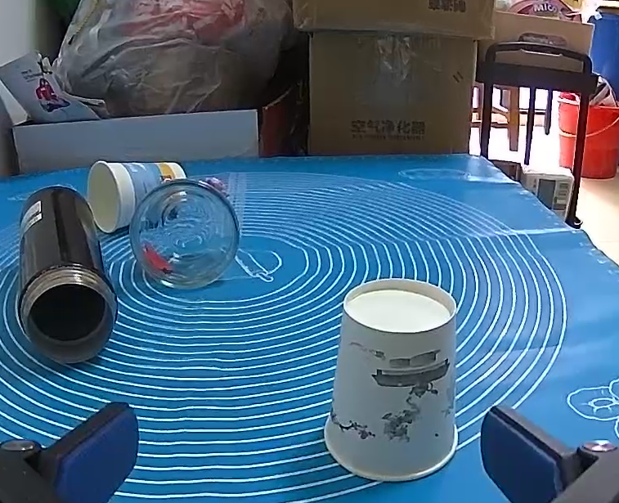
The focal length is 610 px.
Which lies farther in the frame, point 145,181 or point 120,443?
point 145,181

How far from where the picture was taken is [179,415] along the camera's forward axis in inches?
12.58

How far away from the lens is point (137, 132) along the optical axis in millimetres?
795

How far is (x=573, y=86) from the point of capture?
0.865 meters

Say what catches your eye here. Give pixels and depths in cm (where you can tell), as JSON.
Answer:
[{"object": "black flask", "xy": [61, 274], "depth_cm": 34.7}, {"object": "glass jar", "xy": [185, 237]}, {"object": "blue mat", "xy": [392, 241], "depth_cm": 53.5}]

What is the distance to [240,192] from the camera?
2.228 ft

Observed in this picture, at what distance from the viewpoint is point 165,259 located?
0.492 m

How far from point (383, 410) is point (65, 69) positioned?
781 millimetres

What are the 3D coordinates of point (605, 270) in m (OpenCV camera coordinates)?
(0.253, 0.015, 0.480)

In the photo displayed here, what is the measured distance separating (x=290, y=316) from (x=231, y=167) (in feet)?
1.294

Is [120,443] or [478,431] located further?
[478,431]

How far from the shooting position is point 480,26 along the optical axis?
729mm

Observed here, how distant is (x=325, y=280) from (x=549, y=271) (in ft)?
0.611

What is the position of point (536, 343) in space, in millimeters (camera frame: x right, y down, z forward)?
(150, 60, 381)

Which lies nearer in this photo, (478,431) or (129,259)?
(478,431)

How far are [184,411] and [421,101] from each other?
0.649 metres

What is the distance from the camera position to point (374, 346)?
0.840 feet

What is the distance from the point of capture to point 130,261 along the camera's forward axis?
0.513m
